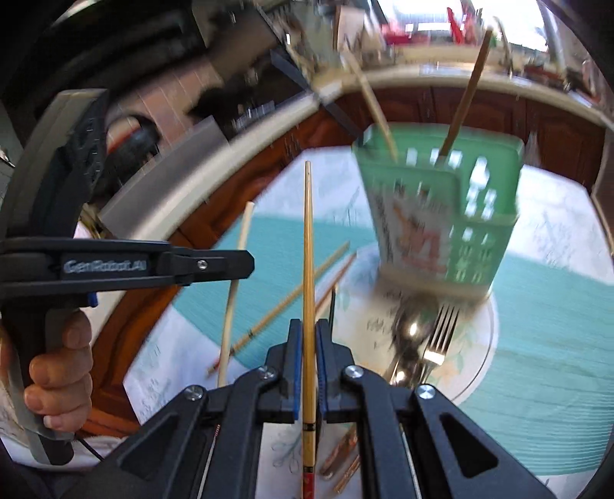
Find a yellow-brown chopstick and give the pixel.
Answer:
(308, 246)

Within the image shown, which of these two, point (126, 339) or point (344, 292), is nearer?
point (344, 292)

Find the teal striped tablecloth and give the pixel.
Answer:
(545, 338)

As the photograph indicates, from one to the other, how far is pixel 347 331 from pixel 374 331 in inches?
1.08

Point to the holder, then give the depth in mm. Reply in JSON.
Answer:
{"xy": [441, 207], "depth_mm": 142}

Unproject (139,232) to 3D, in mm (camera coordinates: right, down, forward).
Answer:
(-366, -68, 411)

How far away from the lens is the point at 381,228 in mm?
204

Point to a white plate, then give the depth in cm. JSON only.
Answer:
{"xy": [480, 369], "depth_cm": 15.2}

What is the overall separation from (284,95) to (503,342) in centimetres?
106.9

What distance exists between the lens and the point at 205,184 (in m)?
0.49

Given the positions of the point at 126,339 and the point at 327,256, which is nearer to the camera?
the point at 327,256

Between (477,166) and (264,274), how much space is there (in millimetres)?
290

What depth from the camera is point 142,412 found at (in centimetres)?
23.3

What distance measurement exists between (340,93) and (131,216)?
0.93m

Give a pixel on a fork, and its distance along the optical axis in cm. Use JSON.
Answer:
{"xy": [441, 330], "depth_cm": 18.9}

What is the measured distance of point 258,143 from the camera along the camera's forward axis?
1.908 feet

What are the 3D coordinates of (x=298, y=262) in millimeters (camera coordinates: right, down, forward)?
(-14, -2, 322)

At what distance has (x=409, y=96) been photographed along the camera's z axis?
705 millimetres

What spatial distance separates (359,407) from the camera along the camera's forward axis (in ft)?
0.22

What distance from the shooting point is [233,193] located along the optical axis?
22.32 inches

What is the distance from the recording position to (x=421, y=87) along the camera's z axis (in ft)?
2.11
